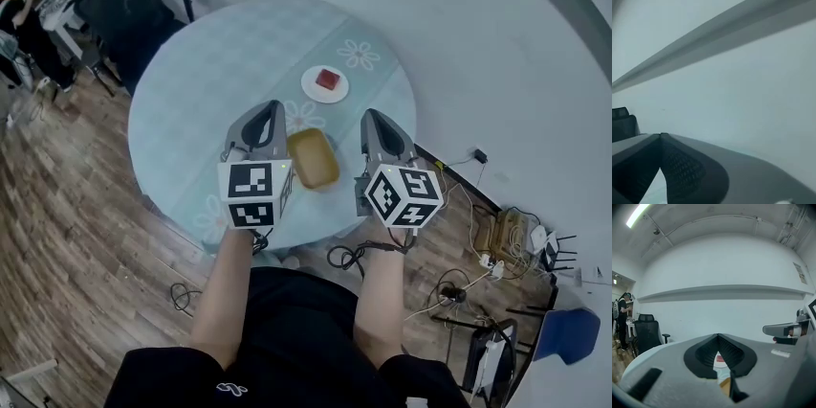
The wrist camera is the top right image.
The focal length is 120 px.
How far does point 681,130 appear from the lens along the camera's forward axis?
1031 mm

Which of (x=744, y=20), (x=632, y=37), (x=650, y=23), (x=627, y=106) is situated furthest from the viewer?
(x=627, y=106)

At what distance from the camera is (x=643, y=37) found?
0.877 meters

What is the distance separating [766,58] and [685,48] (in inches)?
23.00

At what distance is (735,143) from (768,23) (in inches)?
28.43

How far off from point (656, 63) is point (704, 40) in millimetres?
602

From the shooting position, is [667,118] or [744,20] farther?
[667,118]

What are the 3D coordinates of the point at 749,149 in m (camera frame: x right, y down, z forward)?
(0.229, 0.284, 0.771)

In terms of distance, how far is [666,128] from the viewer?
3.730 feet

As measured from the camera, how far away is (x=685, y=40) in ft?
2.510

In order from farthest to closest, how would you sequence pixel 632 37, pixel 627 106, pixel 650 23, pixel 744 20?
pixel 627 106
pixel 632 37
pixel 650 23
pixel 744 20

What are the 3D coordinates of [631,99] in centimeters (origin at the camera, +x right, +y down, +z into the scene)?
(-117.4, 0.5, 145.4)

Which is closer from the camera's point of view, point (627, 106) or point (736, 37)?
point (736, 37)

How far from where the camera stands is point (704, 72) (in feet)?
2.759

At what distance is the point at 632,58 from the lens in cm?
102.4

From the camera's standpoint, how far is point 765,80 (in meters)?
0.681

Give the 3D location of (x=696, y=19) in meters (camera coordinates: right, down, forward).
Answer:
(-0.068, -0.486, 0.614)

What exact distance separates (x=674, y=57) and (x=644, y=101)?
2.366 feet

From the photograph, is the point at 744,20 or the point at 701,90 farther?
the point at 701,90

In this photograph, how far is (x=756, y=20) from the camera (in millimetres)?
625

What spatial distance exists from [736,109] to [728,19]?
1.773ft

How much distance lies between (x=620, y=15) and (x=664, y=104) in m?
1.611

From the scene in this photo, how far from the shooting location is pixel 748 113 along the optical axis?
754mm
